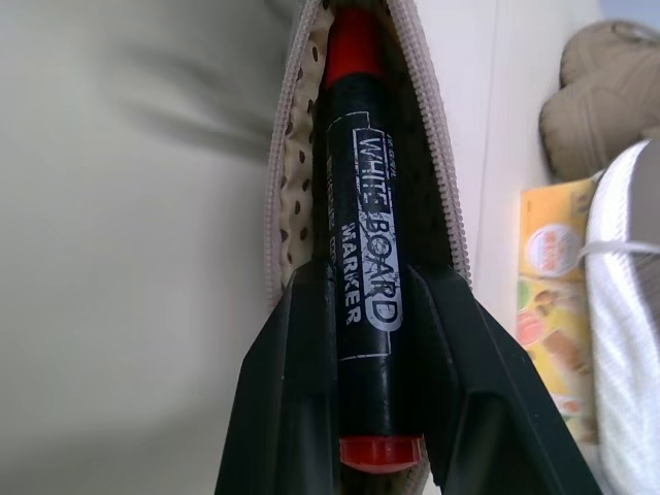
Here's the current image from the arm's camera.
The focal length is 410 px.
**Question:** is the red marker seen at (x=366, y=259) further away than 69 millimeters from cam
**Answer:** Yes.

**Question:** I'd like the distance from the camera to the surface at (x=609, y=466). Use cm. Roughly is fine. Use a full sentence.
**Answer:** From the lens, the surface at (x=609, y=466) is about 27 centimeters away.

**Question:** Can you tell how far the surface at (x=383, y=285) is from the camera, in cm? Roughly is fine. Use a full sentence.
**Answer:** Relative to the camera, the surface at (x=383, y=285) sits at a depth of 8 centimeters.

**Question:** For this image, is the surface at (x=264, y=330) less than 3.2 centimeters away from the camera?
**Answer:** No.

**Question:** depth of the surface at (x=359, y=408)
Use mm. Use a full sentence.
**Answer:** Seen from the camera, the surface at (x=359, y=408) lies at a depth of 75 millimeters.

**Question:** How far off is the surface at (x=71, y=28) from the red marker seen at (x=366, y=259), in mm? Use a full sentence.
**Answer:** The vector from the red marker seen at (x=366, y=259) to the surface at (x=71, y=28) has a length of 100 millimeters.

